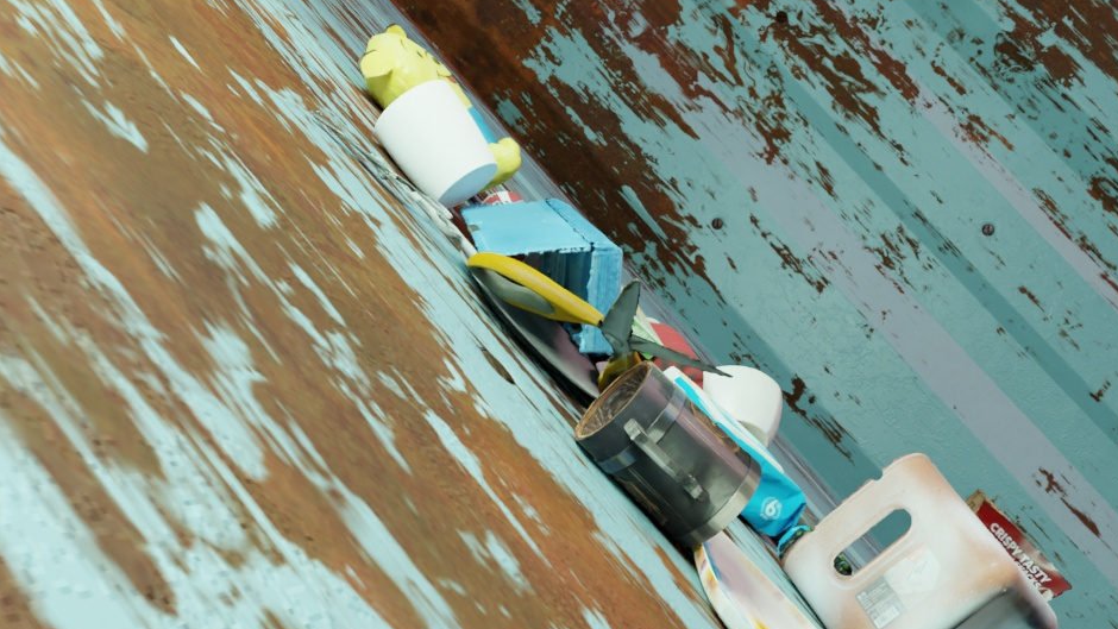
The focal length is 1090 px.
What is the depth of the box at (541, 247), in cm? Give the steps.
Edge pixels: (465, 207), (610, 352)
Actual span ≈ 17.5 cm
Apparent span = sqrt((610 - 465)^2 + (352 - 207)^2) = 205 px
Depth = focal length * actual span / apparent span = 1090 * 17.5 / 205 = 93.0 cm
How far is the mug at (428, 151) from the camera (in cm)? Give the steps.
Edge pixels: (402, 94), (475, 195)
Actual span ≈ 11.4 cm
Apparent span = sqrt((475 - 402)^2 + (195 - 94)^2) = 125 px
Depth = focal length * actual span / apparent span = 1090 * 11.4 / 125 = 99.4 cm
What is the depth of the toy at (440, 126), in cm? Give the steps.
Edge pixels: (370, 37), (505, 182)
Actual span ≈ 21.7 cm
Apparent span = sqrt((505 - 370)^2 + (182 - 37)^2) = 198 px
Depth = focal length * actual span / apparent span = 1090 * 21.7 / 198 = 119.5 cm
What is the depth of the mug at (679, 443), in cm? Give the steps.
Edge pixels: (602, 390), (732, 520)
Actual span ≈ 12.4 cm
Apparent span = sqrt((732 - 602)^2 + (520 - 390)^2) = 184 px
Depth = focal length * actual span / apparent span = 1090 * 12.4 / 184 = 73.5 cm
